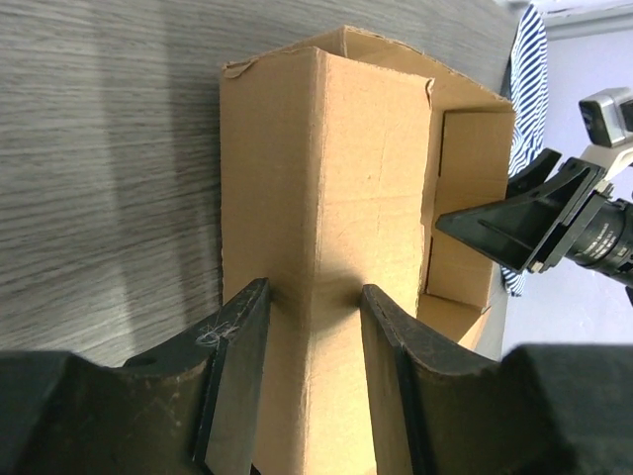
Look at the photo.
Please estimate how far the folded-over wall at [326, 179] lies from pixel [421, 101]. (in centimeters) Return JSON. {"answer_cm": 5.7}
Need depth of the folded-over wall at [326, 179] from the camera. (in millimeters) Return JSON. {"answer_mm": 129}
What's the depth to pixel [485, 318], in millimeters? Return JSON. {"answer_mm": 379}
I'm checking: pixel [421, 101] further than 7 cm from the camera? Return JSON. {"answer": true}
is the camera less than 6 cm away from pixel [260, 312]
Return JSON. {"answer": false}
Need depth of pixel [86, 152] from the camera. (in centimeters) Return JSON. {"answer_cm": 13.3}
